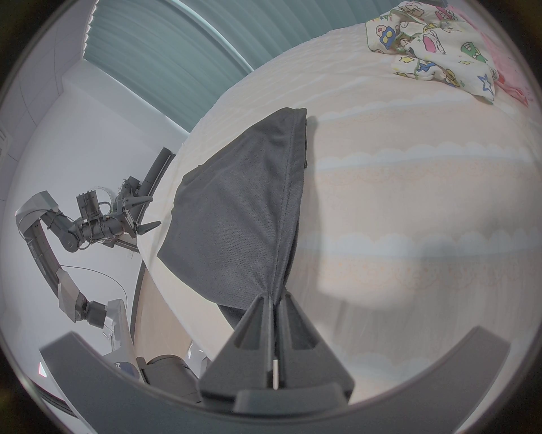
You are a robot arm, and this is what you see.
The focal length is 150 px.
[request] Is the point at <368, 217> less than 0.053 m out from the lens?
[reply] No
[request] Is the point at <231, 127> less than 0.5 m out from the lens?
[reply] Yes
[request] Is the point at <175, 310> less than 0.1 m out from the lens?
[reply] No
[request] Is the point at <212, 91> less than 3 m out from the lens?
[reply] Yes
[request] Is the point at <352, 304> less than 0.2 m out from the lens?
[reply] Yes
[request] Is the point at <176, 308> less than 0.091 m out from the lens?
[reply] No
